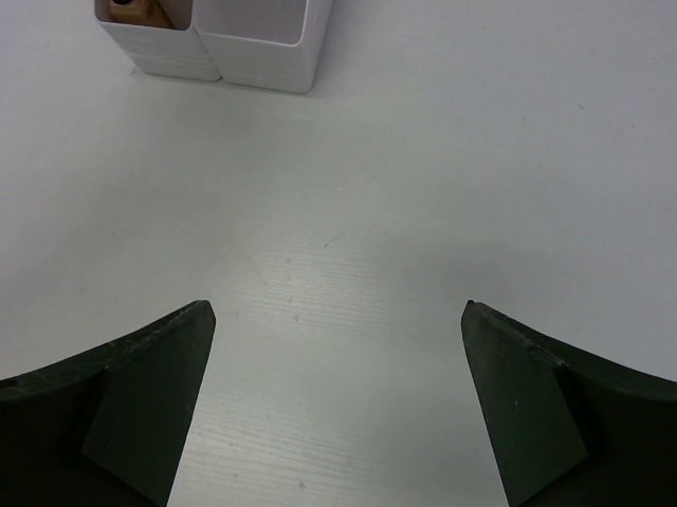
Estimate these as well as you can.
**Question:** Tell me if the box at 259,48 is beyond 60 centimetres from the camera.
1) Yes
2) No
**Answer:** 2

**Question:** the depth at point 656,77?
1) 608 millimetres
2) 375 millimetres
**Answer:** 2

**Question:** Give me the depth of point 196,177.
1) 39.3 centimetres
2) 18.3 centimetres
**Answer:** 1

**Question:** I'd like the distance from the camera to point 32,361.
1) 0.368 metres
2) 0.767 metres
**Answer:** 1

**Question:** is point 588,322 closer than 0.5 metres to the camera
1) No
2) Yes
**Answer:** 2

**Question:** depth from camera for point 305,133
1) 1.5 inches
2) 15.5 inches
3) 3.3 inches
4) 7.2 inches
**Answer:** 2

